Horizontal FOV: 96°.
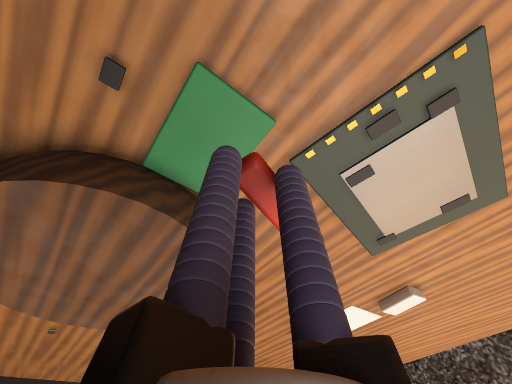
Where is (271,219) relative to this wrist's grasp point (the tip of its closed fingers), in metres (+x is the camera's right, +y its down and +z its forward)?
(0.012, 0.027, 0.012)

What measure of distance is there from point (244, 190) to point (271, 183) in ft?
0.06

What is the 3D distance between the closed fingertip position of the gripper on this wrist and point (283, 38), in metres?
0.15

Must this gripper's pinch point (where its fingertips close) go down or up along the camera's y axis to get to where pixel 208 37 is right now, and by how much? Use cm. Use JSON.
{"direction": "up", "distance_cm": 13.2}

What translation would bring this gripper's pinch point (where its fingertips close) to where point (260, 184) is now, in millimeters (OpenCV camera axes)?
(5, 5, -6)

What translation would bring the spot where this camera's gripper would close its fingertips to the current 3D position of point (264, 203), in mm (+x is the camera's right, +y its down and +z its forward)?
(7, 16, 3)

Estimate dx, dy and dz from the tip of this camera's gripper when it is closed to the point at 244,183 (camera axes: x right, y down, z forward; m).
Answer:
(-0.005, 0.004, -0.007)

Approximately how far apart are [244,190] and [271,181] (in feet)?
0.06

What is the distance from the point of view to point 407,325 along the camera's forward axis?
0.68m

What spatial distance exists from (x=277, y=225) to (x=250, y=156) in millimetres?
54

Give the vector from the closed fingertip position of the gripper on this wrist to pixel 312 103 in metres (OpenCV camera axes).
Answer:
(0.064, -0.088, 0.111)

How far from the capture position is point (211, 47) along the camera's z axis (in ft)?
0.70

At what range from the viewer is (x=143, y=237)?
28.1 centimetres

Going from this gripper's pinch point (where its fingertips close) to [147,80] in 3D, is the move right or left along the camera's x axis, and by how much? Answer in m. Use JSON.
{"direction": "left", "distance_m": 0.106}

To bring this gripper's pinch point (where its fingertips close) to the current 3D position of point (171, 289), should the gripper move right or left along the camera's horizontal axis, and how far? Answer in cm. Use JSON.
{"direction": "left", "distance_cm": 1.9}

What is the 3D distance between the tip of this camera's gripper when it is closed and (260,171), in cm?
1.2

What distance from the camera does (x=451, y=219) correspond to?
0.38 meters

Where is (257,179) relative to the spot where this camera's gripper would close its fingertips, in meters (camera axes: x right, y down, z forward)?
(0.003, 0.002, -0.009)

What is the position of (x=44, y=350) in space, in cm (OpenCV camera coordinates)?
(-59.3, 44.4, 64.2)

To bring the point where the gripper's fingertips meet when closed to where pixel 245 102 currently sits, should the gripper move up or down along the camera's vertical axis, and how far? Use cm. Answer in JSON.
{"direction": "up", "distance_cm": 8.4}
